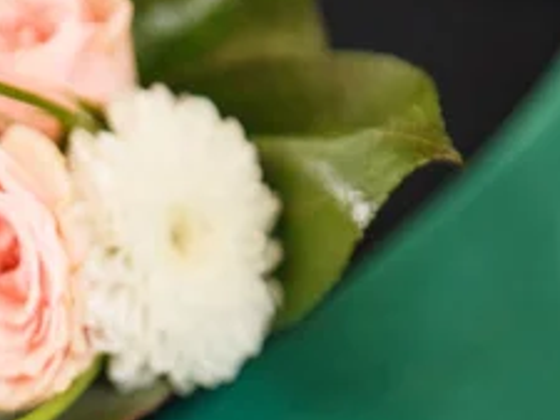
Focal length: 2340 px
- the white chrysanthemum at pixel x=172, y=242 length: 3.1 cm
